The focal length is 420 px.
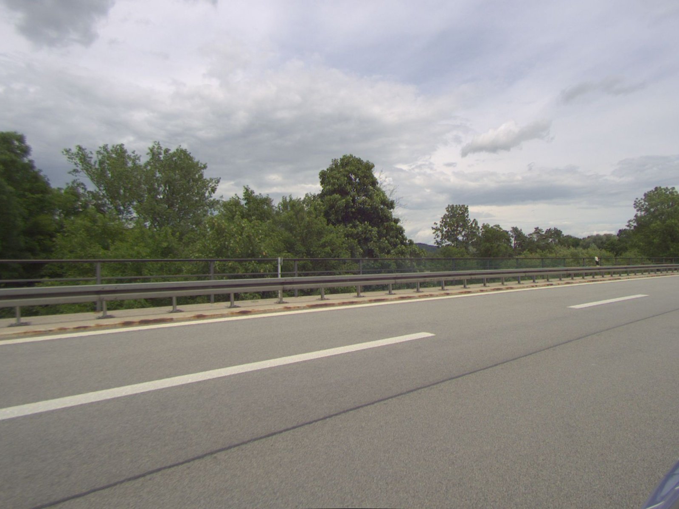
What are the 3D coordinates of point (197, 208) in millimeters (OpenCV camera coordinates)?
(-18061, -5737, 54553)

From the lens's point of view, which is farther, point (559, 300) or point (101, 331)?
point (559, 300)

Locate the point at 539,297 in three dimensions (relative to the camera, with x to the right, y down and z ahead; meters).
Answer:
(6.25, 1.29, 12.96)

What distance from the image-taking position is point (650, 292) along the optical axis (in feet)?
48.4

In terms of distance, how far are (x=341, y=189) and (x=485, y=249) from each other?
165 ft

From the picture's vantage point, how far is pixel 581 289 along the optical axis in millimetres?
16014

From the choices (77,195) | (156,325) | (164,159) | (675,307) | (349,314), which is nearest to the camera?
(156,325)

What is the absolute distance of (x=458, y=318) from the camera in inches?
351

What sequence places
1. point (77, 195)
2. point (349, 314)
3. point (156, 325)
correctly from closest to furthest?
point (156, 325)
point (349, 314)
point (77, 195)

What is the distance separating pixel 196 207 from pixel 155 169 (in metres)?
5.74

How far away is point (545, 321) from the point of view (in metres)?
8.62

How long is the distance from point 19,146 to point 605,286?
36.1m

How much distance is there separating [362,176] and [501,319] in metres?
22.4

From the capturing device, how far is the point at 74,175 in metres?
49.0

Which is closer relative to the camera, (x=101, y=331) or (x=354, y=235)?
(x=101, y=331)

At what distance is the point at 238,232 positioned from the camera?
22414mm

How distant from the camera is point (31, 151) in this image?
30.5 meters

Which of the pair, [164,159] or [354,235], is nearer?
[354,235]

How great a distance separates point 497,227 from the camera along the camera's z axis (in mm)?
69296

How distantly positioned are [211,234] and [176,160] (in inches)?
957

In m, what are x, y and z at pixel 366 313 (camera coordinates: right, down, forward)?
(0.61, 1.28, 9.58)

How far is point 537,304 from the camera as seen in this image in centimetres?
1124

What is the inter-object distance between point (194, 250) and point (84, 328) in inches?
731
